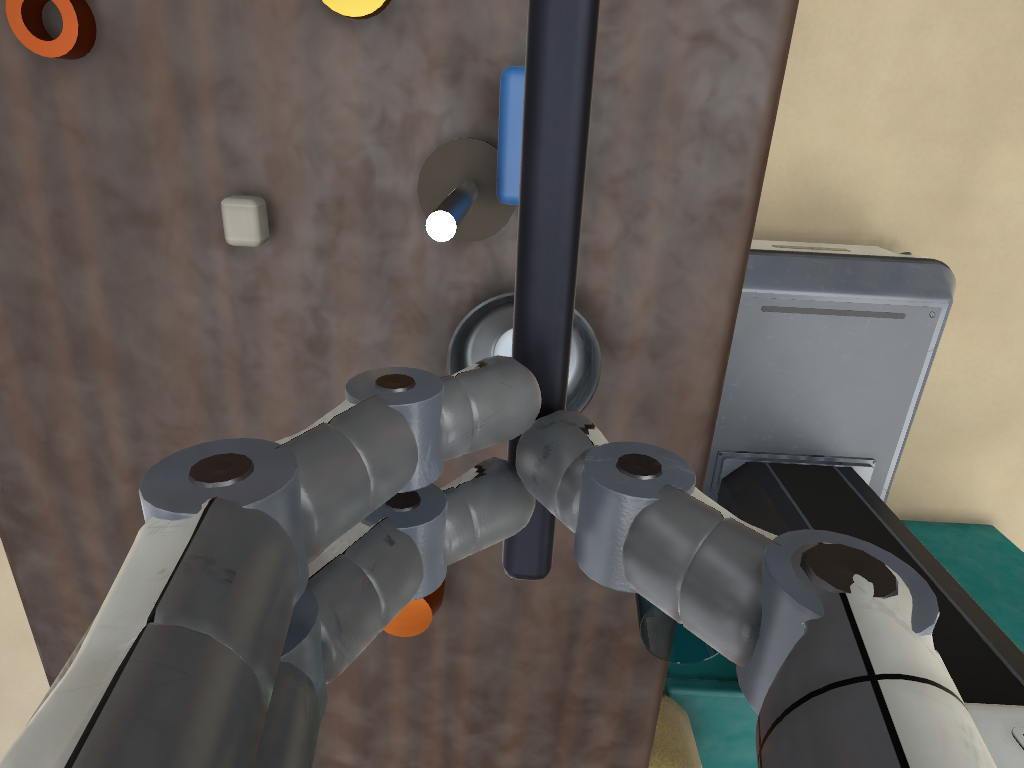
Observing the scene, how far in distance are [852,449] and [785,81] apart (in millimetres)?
694

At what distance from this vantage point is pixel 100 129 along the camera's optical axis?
473 mm

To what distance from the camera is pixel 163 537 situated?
6.6 centimetres

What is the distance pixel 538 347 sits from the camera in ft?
0.409

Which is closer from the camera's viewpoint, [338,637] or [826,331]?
[338,637]

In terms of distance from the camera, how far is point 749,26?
1.437ft

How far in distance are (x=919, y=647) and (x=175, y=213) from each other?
0.553 meters

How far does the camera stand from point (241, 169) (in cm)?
48.3

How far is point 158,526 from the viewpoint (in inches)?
2.68

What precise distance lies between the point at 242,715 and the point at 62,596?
0.772 meters

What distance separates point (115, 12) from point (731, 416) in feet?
3.390

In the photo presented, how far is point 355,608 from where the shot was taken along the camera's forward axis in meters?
0.094

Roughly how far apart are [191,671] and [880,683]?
0.064 m

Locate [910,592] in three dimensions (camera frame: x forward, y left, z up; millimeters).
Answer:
(77, -49, -26)

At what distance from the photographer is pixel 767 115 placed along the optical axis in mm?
462

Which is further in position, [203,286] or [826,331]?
[826,331]

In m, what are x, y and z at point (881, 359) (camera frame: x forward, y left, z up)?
(1.103, -0.646, 0.043)

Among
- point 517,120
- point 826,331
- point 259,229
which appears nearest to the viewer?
point 517,120

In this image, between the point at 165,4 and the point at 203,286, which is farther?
the point at 203,286

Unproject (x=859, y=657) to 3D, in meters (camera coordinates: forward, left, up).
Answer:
(0.066, -0.037, -0.029)

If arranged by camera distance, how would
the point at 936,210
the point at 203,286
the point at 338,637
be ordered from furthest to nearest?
the point at 936,210, the point at 203,286, the point at 338,637

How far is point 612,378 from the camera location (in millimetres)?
544

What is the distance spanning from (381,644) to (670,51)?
0.613 metres
